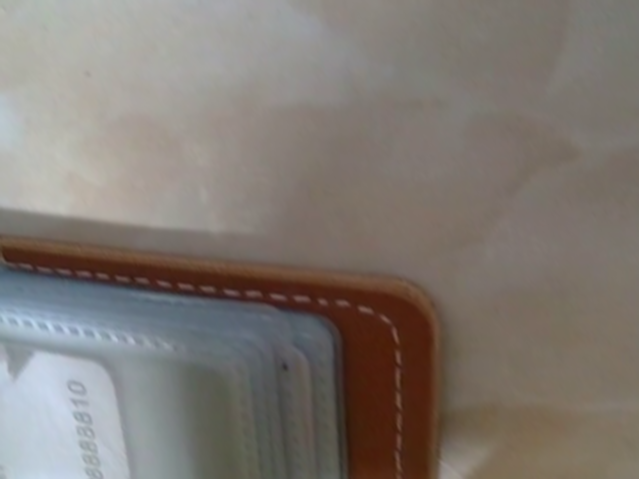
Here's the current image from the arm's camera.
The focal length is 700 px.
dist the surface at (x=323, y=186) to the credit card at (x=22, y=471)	60 mm.
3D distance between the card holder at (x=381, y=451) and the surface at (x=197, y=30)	51 mm.
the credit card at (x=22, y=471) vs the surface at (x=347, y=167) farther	The credit card at (x=22, y=471).
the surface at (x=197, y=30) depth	75 mm.
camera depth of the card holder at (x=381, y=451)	81 mm.
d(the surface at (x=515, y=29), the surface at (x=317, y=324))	36 mm.
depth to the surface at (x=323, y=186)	76 mm.
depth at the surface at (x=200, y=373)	78 mm.
